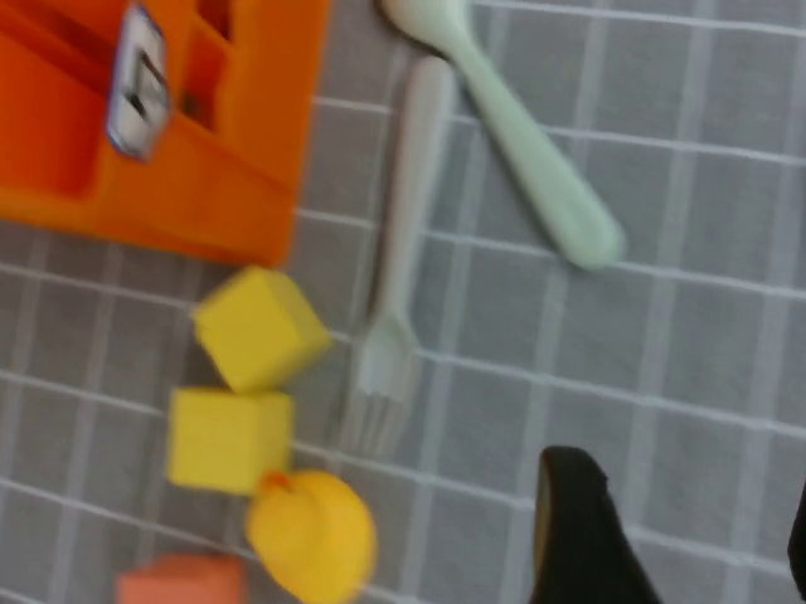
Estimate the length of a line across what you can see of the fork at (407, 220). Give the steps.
True size ≈ 17.0 cm
Opposite edges: (372, 455), (433, 57)
Size in the image = √((433 - 372)² + (455 - 57)²) = 403 px
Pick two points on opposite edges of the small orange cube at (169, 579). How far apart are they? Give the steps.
True size ≈ 5.1 cm
Opposite edges: (119, 579), (243, 579)
Size in the image = 243 - 119 = 124 px
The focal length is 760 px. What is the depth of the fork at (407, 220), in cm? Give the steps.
Depth = focal length · true size / size in the image = 760 · 17.0 / 403 = 32.1 cm
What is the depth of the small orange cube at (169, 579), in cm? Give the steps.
Depth = focal length · true size / size in the image = 760 · 5.1 / 124 = 31.3 cm
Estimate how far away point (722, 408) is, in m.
0.290
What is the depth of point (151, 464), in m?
0.355
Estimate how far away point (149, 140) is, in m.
0.213
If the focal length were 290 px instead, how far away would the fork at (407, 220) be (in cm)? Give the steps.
Depth = focal length · true size / size in the image = 290 · 17.0 / 403 = 12.2 cm
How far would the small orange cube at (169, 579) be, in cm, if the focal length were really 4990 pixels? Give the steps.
Depth = focal length · true size / size in the image = 4990 · 5.1 / 124 = 205.2 cm
